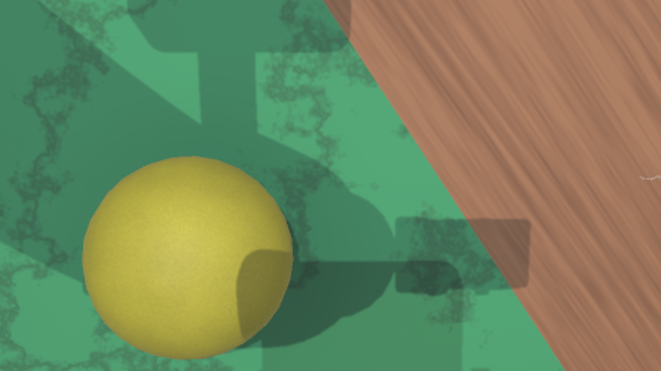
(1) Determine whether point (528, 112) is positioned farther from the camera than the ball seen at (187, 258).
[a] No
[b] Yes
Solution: [b]
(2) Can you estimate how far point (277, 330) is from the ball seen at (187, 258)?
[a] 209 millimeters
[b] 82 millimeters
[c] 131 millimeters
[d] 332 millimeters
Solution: [b]
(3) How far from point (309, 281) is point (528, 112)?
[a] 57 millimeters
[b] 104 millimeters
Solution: [b]
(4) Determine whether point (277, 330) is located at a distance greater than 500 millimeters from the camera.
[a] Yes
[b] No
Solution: [b]
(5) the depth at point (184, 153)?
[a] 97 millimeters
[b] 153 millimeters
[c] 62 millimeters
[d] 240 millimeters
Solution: [d]
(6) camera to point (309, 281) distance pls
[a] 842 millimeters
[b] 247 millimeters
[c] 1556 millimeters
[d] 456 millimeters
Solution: [b]
